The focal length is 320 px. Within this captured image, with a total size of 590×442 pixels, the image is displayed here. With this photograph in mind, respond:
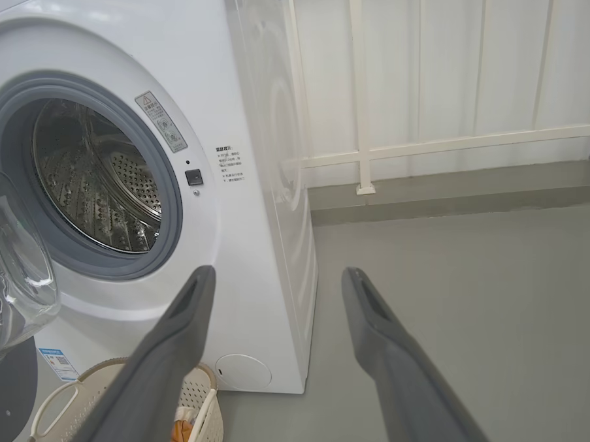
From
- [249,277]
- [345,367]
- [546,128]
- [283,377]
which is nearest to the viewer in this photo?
[249,277]

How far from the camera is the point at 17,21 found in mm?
379

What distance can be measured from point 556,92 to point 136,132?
4.452ft

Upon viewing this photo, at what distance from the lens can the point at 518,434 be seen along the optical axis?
20.23 inches

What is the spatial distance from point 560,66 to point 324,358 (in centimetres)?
122.1

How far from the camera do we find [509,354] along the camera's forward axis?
2.162 ft

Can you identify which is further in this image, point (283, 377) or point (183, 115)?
point (283, 377)

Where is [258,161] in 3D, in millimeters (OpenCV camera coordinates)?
(-49, -77, 424)

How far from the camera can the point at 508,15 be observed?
109.4 cm

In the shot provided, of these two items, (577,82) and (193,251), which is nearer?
(193,251)

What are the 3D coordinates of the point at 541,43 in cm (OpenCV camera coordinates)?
(78.5, -56.7, 111.1)

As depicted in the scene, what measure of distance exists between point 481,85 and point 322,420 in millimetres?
1168

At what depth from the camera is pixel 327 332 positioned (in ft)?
2.565

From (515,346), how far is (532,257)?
376 mm

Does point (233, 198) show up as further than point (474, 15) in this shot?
No

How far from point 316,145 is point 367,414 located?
1.010 metres

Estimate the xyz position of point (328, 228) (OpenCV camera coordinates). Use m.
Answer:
(0.130, 0.033, 1.302)

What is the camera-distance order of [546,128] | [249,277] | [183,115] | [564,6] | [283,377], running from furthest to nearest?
[546,128], [564,6], [283,377], [249,277], [183,115]

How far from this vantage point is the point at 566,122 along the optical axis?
1212 mm

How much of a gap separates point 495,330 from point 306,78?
100.6 centimetres

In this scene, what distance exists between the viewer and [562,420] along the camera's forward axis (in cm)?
52.3

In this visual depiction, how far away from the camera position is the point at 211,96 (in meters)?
0.387

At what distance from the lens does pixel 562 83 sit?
3.796 feet
